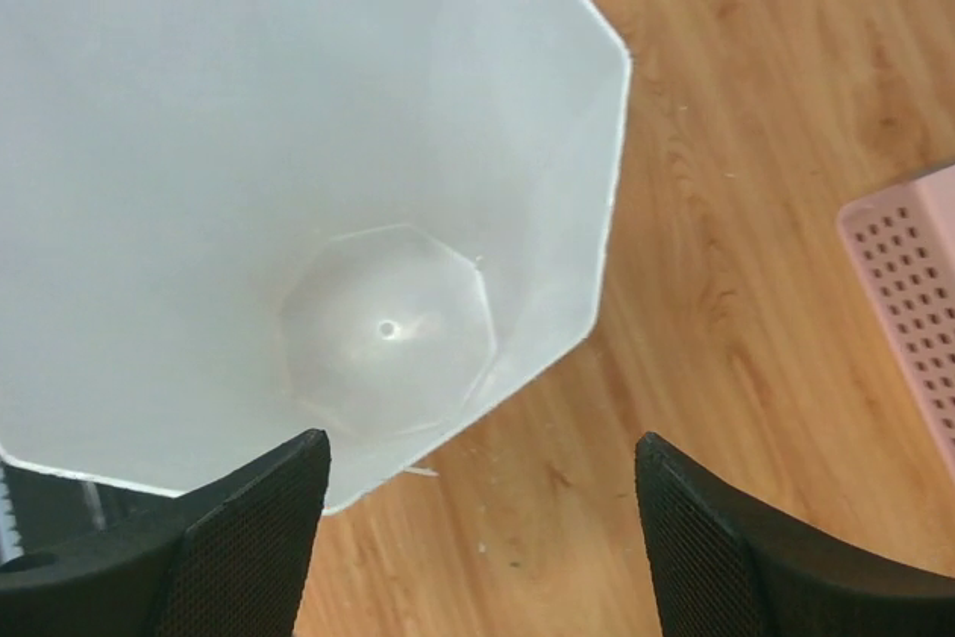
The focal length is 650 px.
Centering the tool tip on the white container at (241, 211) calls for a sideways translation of 0.139 m left.
